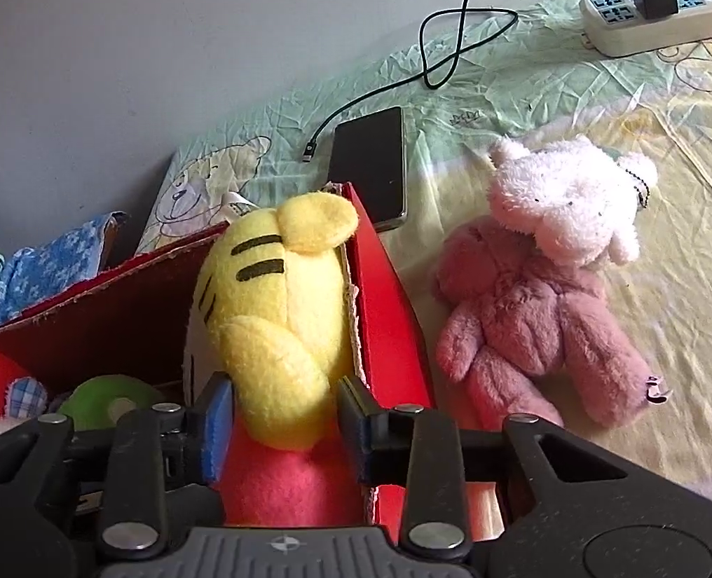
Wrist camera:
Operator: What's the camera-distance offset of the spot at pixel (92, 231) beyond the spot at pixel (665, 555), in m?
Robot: About 0.589 m.
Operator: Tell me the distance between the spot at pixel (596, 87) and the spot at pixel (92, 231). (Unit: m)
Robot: About 0.627 m, straight-line.
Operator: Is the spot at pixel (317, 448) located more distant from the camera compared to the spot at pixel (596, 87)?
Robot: no
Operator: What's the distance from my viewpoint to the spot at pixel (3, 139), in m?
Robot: That's 0.639 m.
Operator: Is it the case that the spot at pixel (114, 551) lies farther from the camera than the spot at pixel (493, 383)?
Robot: no
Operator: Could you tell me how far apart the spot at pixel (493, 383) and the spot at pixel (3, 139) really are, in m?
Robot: Roughly 0.762 m.
